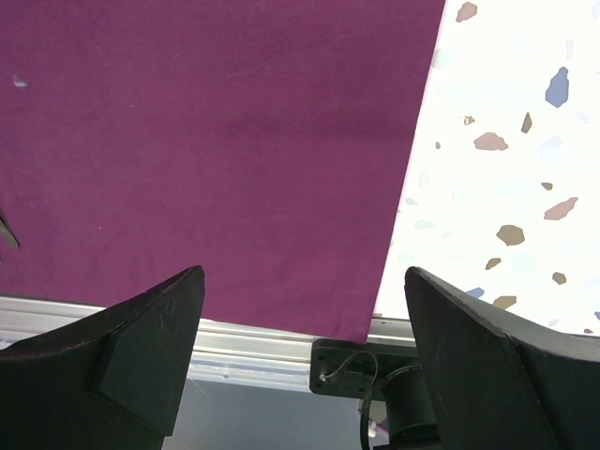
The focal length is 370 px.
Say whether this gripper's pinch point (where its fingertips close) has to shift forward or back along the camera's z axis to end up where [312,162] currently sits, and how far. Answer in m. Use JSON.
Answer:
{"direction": "forward", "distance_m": 0.094}

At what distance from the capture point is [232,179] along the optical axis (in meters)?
0.255

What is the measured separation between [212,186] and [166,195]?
0.121ft

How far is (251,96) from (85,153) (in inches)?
5.03

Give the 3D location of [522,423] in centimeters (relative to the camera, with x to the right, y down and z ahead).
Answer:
(4.1, 3.7, 6.9)

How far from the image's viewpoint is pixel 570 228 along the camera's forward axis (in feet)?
0.829

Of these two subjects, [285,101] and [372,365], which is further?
[372,365]

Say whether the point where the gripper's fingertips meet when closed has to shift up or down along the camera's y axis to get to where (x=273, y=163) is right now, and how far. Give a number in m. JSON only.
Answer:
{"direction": "up", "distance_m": 0.063}

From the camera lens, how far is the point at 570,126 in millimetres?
217

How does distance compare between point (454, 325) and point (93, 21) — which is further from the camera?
point (93, 21)

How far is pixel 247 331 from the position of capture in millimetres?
336

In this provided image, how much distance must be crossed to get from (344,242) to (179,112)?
143 mm

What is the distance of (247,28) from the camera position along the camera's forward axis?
204 mm

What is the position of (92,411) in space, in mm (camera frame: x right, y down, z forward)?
(-43, 36, 72)

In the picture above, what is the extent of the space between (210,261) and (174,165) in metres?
0.082

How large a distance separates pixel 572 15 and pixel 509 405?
21.0 cm

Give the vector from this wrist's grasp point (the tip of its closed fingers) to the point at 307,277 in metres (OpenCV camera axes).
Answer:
(0.002, 0.020, 0.145)

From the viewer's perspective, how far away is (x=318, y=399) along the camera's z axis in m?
0.378

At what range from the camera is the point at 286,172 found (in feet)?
0.815

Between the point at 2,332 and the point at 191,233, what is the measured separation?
26.1 centimetres

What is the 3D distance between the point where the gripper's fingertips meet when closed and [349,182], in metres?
0.115

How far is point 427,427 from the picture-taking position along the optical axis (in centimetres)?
27.9

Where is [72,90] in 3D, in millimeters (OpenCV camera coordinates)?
(-150, -89, 232)

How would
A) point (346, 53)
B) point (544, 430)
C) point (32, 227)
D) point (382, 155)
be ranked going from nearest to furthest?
point (544, 430)
point (346, 53)
point (382, 155)
point (32, 227)

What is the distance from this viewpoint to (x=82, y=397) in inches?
2.72

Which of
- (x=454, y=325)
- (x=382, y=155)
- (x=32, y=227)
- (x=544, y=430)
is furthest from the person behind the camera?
(x=32, y=227)

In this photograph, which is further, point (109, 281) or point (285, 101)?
point (109, 281)
